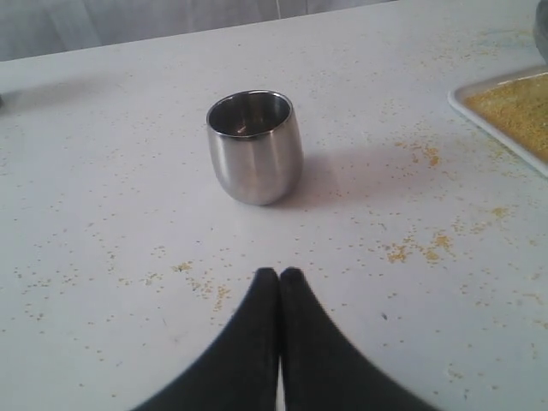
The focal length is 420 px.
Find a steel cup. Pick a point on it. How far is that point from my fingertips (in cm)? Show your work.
Where the fingertips would meet: pixel (278, 299), depth ≈ 12.0 cm
Steel cup: pixel (255, 145), depth ≈ 30.5 cm
Ahead = object depth - fingertip depth = 30.5 - 12.0 = 18.5 cm
Right of the fingertips ≈ -1.4 cm
Down from the fingertips ≈ -6.1 cm
Total distance = sqrt(ahead^2 + right^2 + down^2) = sqrt(18.5^2 + (-1.4)^2 + (-6.1)^2) = 19.5 cm
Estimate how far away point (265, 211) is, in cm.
34.7
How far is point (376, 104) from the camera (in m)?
0.451
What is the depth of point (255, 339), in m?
0.080
